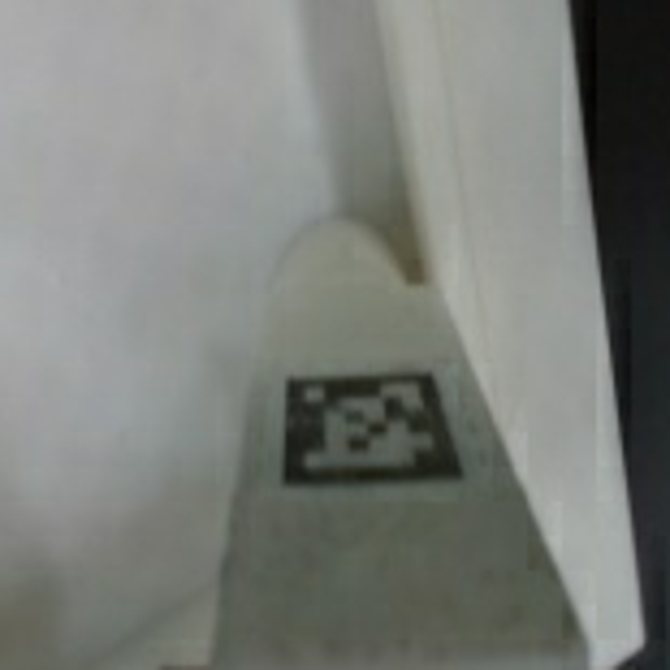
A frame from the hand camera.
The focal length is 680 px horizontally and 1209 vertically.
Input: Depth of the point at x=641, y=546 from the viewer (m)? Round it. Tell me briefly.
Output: The point at x=641, y=546 is at a depth of 0.16 meters.
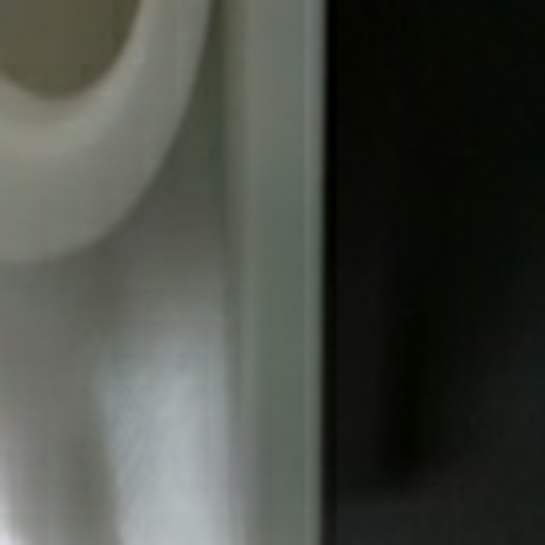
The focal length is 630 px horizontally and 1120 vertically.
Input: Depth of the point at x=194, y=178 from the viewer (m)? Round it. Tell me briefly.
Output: The point at x=194, y=178 is at a depth of 0.10 meters.
